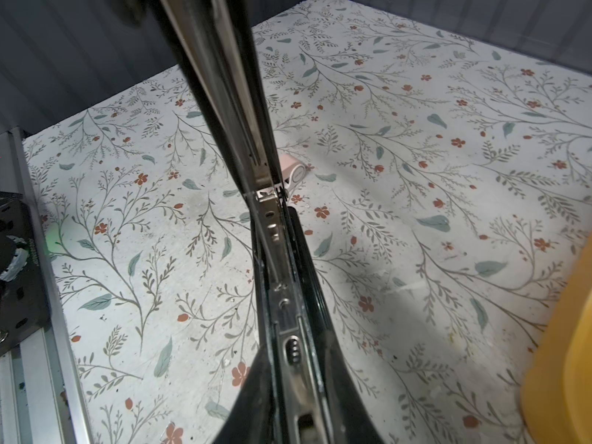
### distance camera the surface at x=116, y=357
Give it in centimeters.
approx. 23.3 centimeters

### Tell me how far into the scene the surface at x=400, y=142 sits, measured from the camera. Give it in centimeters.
approx. 32.8 centimeters

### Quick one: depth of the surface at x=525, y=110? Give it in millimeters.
approx. 331 millimeters

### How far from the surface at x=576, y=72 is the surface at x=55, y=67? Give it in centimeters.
approx. 84.4 centimeters

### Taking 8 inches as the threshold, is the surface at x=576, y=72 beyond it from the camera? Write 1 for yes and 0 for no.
1

